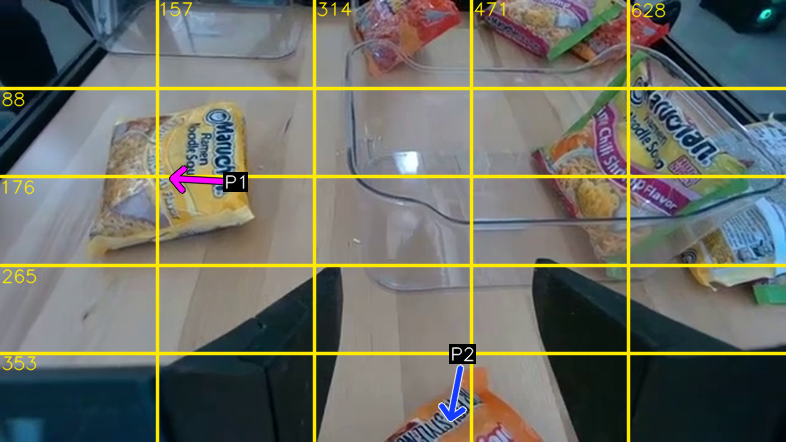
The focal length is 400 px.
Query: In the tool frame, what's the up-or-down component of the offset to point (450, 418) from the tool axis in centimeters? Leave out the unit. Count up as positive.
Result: -10.5
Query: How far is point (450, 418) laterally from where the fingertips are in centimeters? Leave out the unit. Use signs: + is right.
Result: 1.9
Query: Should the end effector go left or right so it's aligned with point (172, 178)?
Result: left
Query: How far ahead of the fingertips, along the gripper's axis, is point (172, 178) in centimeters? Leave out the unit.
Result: 18.5
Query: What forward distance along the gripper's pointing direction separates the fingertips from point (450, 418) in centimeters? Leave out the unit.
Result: 5.6
